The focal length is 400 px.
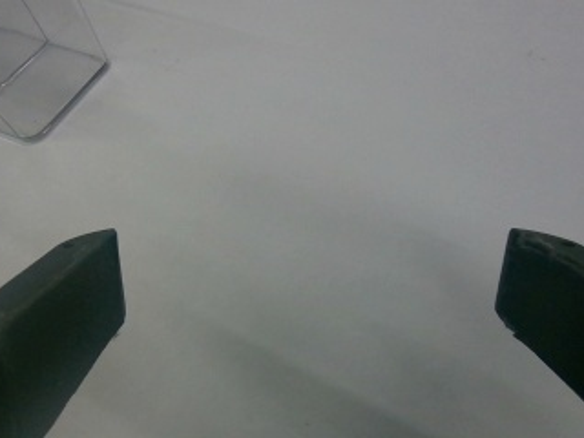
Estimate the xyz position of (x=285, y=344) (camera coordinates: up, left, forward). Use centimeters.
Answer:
(-4.0, 0.2, 12.5)

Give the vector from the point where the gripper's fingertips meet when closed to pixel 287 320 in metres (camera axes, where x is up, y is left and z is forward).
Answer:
(-0.025, 0.004, 0.017)

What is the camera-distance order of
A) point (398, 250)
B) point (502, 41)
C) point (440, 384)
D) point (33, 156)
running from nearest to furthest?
point (440, 384), point (398, 250), point (33, 156), point (502, 41)

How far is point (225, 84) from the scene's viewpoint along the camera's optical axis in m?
0.185

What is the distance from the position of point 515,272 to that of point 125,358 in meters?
0.113

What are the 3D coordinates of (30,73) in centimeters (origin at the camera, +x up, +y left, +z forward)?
(7.4, 13.4, 19.4)

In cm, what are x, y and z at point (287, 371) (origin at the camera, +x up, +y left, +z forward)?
(-4.7, 0.2, 12.1)

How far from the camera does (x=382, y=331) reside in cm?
12.7

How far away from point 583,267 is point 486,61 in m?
0.145

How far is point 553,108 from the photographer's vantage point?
170 millimetres

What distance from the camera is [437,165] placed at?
0.158m

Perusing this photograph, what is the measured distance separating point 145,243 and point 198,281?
0.027 metres

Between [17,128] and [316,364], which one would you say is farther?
[17,128]

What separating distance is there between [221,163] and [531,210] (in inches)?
4.65

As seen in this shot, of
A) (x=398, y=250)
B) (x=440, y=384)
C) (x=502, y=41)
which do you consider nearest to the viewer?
(x=440, y=384)

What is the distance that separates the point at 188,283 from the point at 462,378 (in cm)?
9.1

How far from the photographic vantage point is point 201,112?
0.177m

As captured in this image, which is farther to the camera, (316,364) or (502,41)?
(502,41)

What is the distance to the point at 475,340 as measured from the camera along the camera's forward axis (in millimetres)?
125

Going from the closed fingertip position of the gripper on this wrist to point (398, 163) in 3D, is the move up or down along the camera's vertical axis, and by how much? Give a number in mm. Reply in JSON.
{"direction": "up", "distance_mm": 31}

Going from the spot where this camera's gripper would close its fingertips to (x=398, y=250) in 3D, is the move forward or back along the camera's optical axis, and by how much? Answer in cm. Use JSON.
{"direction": "forward", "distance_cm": 2.8}

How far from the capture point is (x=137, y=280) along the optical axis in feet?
0.450

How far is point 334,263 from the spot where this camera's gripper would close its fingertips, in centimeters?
2.9

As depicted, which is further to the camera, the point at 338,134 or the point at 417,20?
the point at 417,20

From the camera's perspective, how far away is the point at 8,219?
15.1 centimetres

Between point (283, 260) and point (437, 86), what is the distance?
107mm

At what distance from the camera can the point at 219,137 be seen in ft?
0.555
